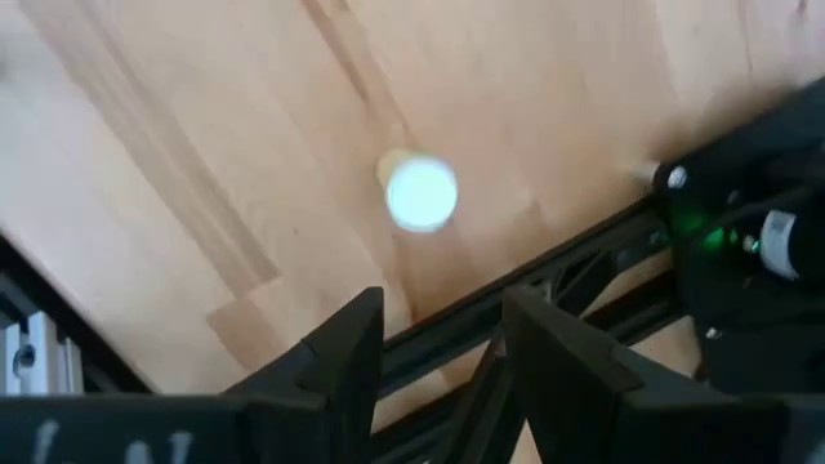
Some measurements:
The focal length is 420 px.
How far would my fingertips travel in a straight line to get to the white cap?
0.06m.

